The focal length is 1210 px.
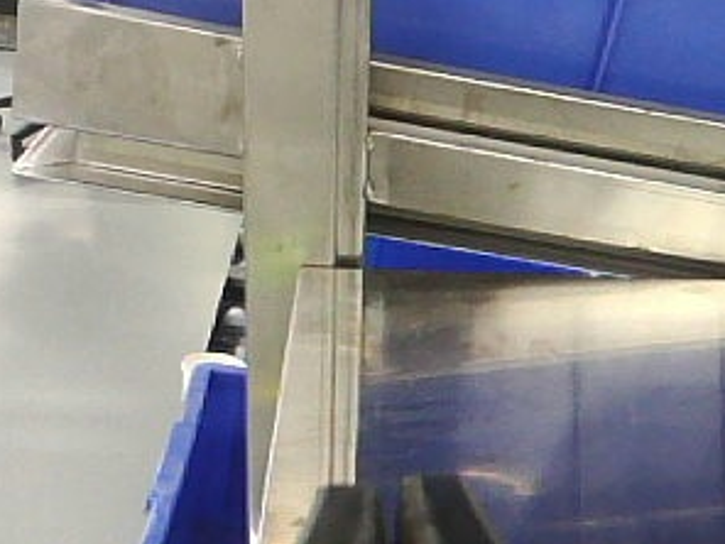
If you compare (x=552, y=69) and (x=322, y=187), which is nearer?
(x=322, y=187)

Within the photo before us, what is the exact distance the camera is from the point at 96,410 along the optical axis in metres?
2.083

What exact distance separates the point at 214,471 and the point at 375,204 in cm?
56.8

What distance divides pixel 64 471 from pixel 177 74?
1.364 m

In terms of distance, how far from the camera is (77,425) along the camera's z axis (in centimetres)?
203.8

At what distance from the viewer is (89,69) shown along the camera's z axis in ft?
2.184

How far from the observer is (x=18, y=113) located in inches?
27.36

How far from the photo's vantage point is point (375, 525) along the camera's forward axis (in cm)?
11.0

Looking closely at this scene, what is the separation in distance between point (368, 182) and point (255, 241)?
6.8cm

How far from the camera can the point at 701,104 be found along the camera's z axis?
28.43 inches

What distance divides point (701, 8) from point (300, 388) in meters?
0.353

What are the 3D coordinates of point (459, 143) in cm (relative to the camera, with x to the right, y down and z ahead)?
(5.2, -6.9, 64.3)

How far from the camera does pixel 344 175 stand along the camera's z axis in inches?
24.92

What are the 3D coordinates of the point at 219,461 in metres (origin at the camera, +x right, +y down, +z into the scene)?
(-0.136, 0.182, 1.161)

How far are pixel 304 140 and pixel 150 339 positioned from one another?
5.784 feet

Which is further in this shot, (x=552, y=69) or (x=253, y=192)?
(x=552, y=69)

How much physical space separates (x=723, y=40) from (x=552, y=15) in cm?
10.2

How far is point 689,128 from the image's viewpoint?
2.198 ft

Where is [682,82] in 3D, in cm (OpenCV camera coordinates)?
(19.1, -11.3, 71.8)

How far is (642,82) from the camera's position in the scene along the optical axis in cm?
71.9
